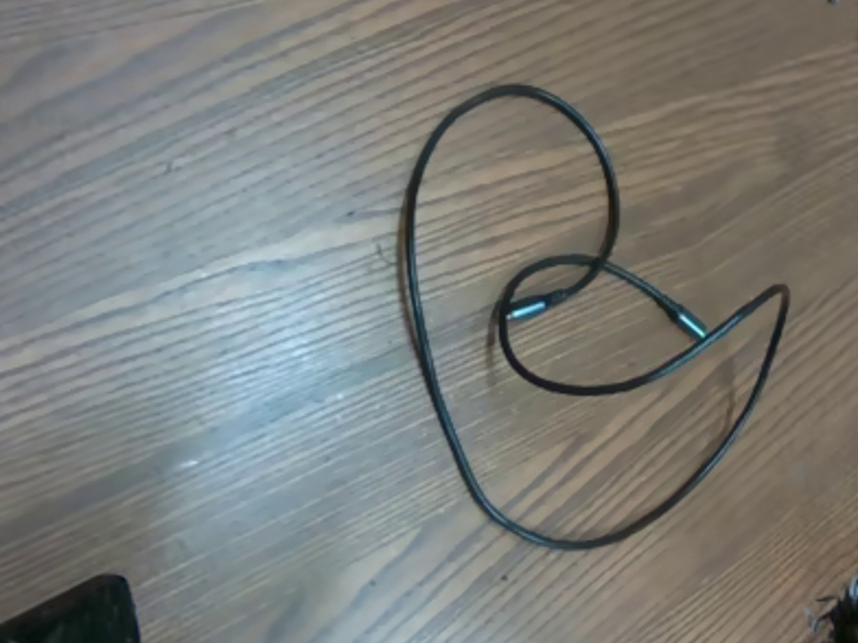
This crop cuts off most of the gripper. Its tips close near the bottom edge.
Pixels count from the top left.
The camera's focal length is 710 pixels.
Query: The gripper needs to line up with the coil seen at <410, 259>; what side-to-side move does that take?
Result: The left/right displacement of the coil seen at <410, 259> relative to the tool tip is 0.044 m left.
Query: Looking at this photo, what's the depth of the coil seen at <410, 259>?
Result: Looking through the camera, the coil seen at <410, 259> is about 0.382 m away.
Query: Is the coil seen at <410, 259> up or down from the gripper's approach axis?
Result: In gripper coordinates, the vertical direction toward the coil seen at <410, 259> is down.
